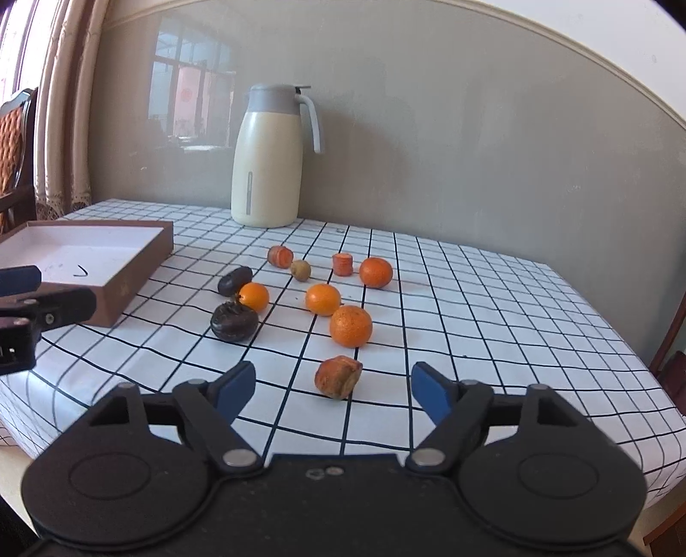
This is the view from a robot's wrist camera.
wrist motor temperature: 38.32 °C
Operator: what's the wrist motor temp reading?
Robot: 38.32 °C
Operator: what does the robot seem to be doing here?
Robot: Probably picking up fruit and veg from the table
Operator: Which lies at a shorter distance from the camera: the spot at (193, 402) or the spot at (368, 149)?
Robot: The spot at (193, 402).
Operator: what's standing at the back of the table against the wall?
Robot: It's a cream-colored jug with a grey top and handle, like a thermos.
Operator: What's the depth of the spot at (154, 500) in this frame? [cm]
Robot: 3.9 cm.
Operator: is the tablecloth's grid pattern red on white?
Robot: No, the grid lines are black.
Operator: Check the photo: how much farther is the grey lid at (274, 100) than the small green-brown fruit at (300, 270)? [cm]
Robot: 8.7 cm.
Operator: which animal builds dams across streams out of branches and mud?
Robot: Beavers build dams out of branches and mud.
